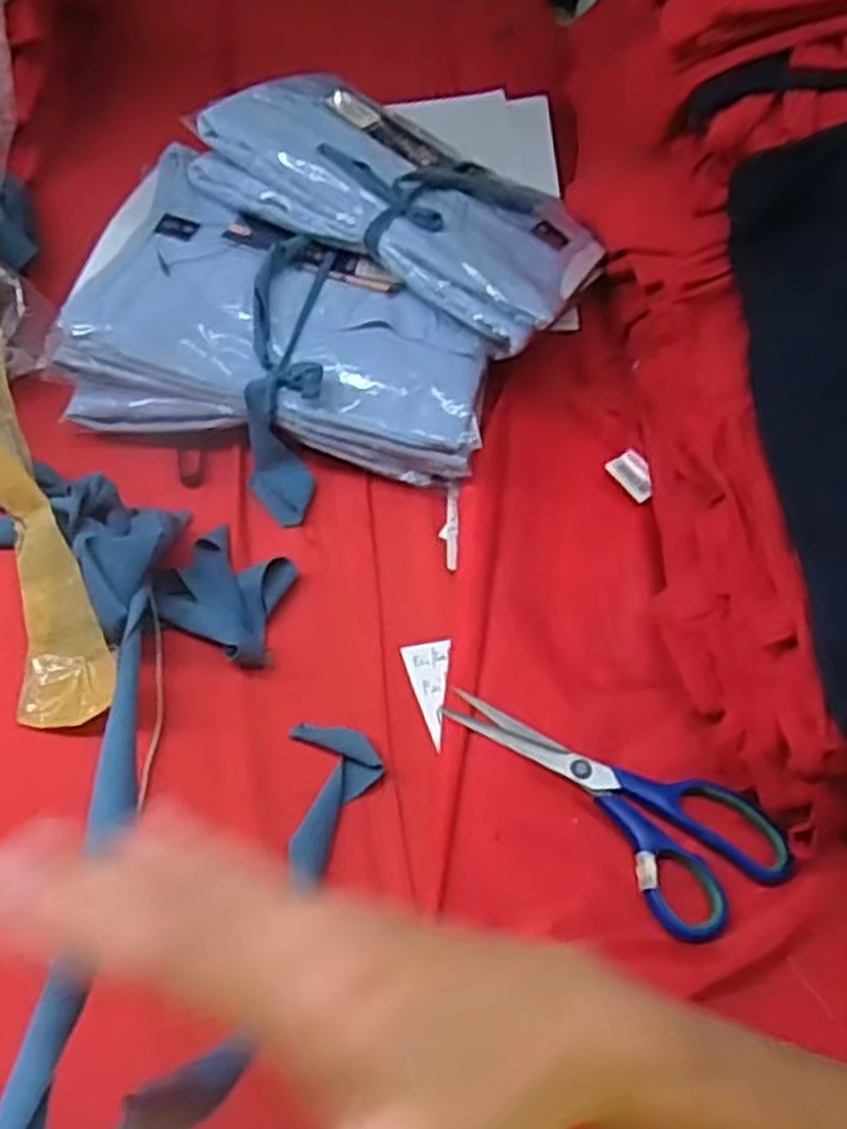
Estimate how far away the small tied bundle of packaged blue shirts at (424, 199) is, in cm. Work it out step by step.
Opposite edges: (205, 106), (564, 312)
Actual size parallel to the image plane ≈ 28.6 cm
Apparent size = √((564 - 205)² + (312 - 106)²) = 414 px
Focal length ≈ 880 px
Distance = focal length × actual size / apparent size = 880 × 28.6 / 414 = 60.8 cm
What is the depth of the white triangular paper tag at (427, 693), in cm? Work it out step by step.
Opposite edges: (444, 639), (435, 749)
Actual size parallel to the image plane ≈ 6.3 cm
Apparent size = √((444 - 435)² + (749 - 639)²) = 110 px
Distance = focal length × actual size / apparent size = 880 × 6.3 / 110 = 50.4 cm
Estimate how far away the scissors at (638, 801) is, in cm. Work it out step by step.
Opposite edges: (456, 691), (715, 940)
Actual size parallel to the image plane ≈ 19.2 cm
Apparent size = √((715 - 456)² + (940 - 691)²) = 359 px
Distance = focal length × actual size / apparent size = 880 × 19.2 / 359 = 47.1 cm
